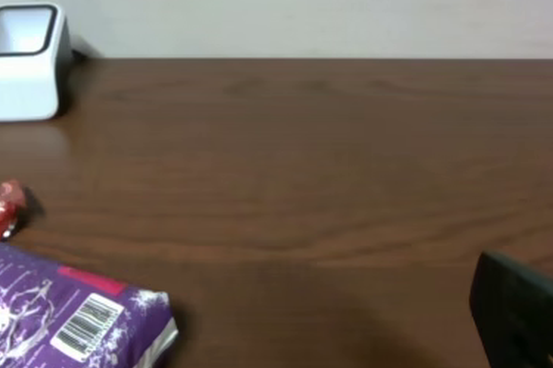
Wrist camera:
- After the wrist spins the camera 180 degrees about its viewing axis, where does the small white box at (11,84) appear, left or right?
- Right
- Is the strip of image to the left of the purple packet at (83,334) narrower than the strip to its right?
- Yes
